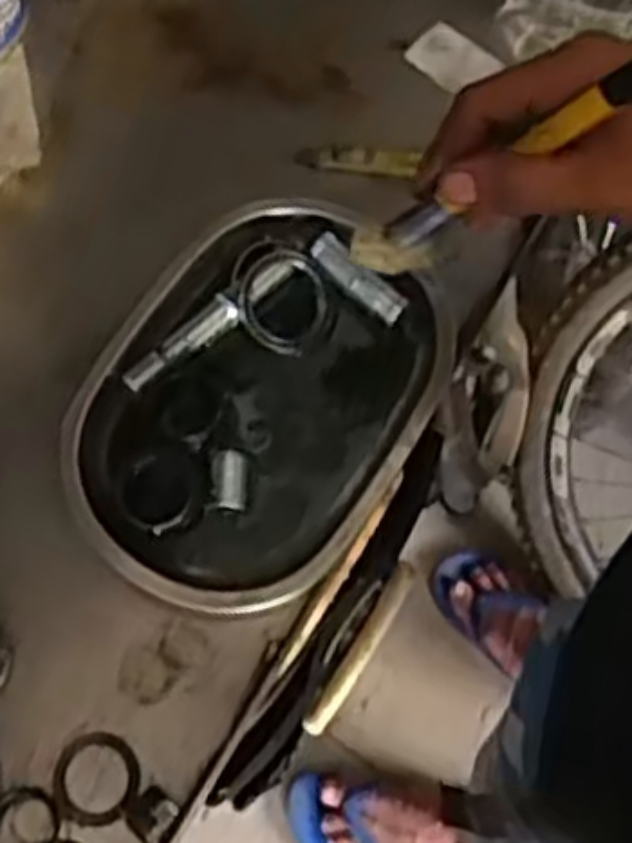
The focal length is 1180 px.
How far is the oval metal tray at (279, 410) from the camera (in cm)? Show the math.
Opposite edges: (352, 220), (108, 563)
Physical size ≈ 21.5 cm
Size in pixels = √((352 - 108)² + (563 - 220)²) = 421 px
Depth = focal length · physical size / size in pixels = 1180 · 21.5 / 421 = 60.3 cm
